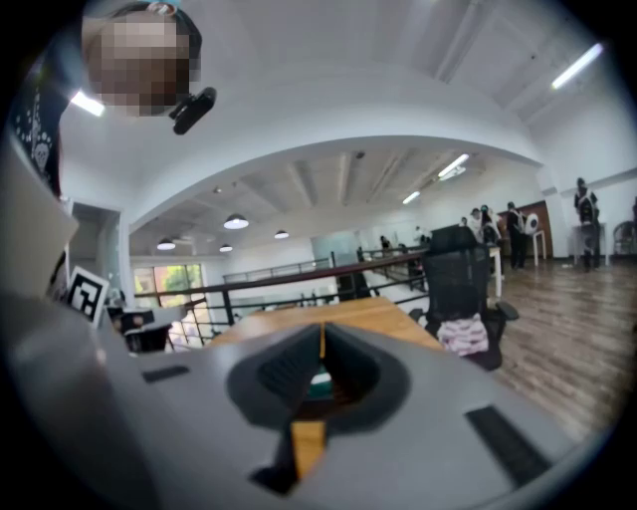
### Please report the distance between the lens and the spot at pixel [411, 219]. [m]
6.06 m.

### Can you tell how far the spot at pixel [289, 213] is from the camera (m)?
7.05 m.

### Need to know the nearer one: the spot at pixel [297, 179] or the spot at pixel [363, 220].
The spot at pixel [297, 179].

